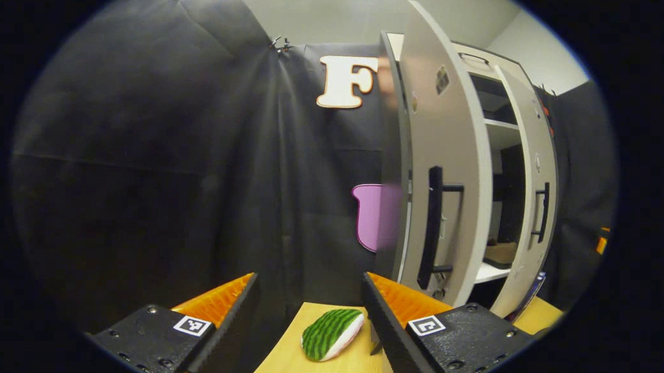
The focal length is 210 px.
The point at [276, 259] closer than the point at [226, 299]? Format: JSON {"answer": false}
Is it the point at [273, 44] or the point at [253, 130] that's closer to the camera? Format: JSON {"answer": "point at [253, 130]"}
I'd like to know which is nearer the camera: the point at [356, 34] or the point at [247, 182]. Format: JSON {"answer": "point at [247, 182]"}
